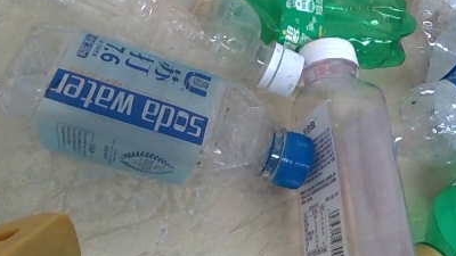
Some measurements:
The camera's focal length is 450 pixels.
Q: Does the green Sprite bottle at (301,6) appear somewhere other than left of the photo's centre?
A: Yes
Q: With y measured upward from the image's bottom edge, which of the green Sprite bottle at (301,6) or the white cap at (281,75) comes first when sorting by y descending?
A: The green Sprite bottle
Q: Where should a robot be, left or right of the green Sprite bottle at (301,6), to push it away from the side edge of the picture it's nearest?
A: Right
